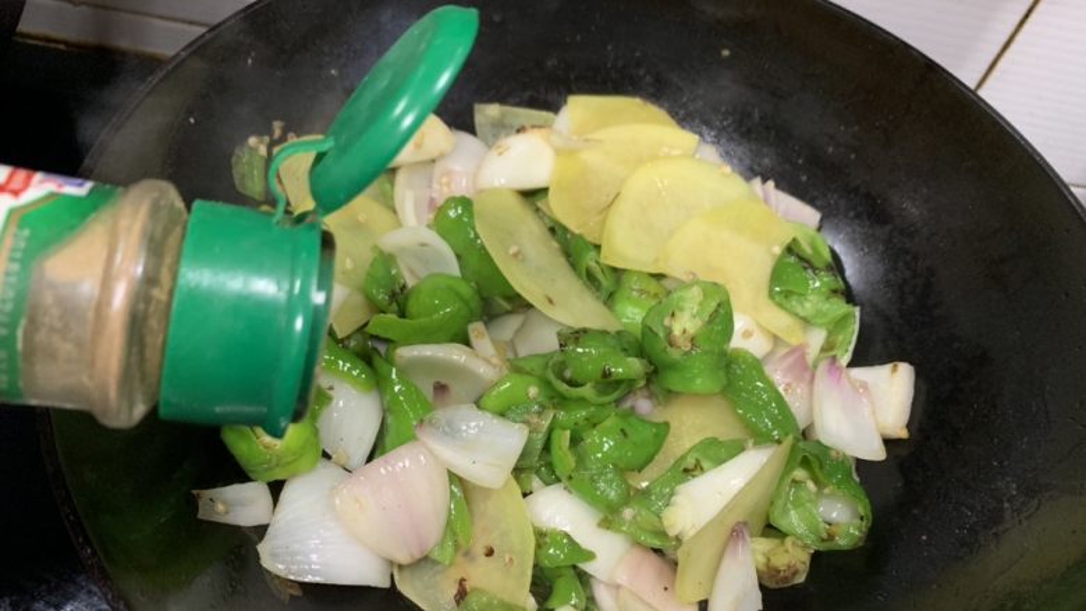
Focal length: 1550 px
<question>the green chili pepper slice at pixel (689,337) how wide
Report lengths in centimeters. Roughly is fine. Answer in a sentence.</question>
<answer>To fit around the green chili pepper slice at pixel (689,337), the fingers should spread 2 cm.</answer>
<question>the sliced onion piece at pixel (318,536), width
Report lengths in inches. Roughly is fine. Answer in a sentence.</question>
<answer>From the image, the width of the sliced onion piece at pixel (318,536) is estimated at 1 in.</answer>
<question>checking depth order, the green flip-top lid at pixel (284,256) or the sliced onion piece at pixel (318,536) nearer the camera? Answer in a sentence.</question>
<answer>Between the sliced onion piece at pixel (318,536) and the green flip-top lid at pixel (284,256), the nearer to the camera turns out to be the green flip-top lid.</answer>
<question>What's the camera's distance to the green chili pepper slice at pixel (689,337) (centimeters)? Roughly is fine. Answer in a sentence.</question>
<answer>Seen from the camera, the green chili pepper slice at pixel (689,337) lies at a depth of 33 cm.</answer>
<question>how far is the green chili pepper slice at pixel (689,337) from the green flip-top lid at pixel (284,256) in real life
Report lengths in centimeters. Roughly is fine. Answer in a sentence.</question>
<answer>Measured in 3D, the distance from the green flip-top lid at pixel (284,256) to the green chili pepper slice at pixel (689,337) is 12 cm.</answer>
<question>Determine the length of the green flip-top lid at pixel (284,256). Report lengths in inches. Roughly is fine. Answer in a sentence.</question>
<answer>In real life, the green flip-top lid at pixel (284,256) is about 3 in long.</answer>
